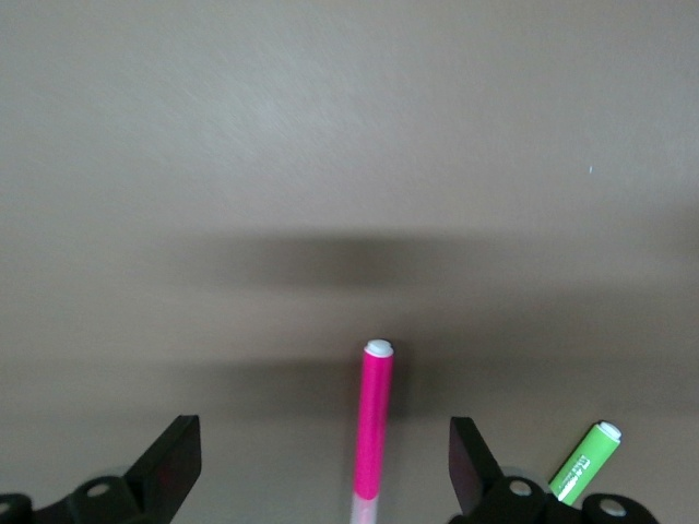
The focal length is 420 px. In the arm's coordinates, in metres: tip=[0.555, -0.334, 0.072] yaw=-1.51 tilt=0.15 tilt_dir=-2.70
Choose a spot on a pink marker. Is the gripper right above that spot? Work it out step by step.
Pink marker: at (377, 365)
Where the gripper would land: (326, 345)
Offset right in the picture ≈ 0.029 m
Offset up in the picture ≈ -0.009 m
Picture right, in the arm's axes = (cos(yaw), sin(yaw)) = (cos(-1.51), sin(-1.51)) = (0.061, -0.998)
Picture up, in the arm's axes = (-sin(yaw), cos(yaw)) = (0.998, 0.061)
Move = offset right × picture right + offset up × picture up = 0.029 × (0.061, -0.998) + (-0.009) × (0.998, 0.061) = (-0.007, -0.029) m
New position = tip + move = (0.555, -0.334) + (-0.007, -0.029) = (0.548, -0.363) m
Distance to move = √((-0.007)² + (-0.029)²) = 0.030 m
Lined up (within 0.02 m)? 0.030 ≥ 0.02, so no
